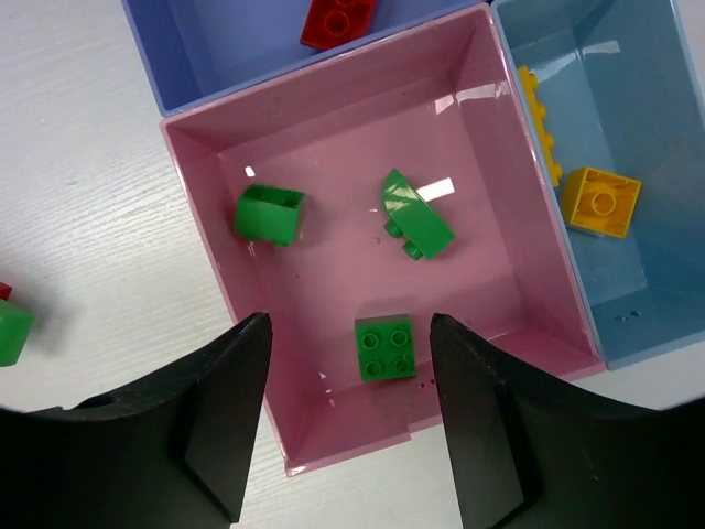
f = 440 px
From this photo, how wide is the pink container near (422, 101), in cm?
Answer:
14.7 centimetres
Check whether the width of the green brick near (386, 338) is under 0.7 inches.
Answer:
no
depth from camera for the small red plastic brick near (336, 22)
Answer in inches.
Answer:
9.0 inches
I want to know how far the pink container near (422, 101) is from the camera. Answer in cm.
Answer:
24.8 centimetres
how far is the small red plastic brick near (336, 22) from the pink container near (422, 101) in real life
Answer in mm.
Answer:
63 millimetres
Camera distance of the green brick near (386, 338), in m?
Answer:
0.239 metres
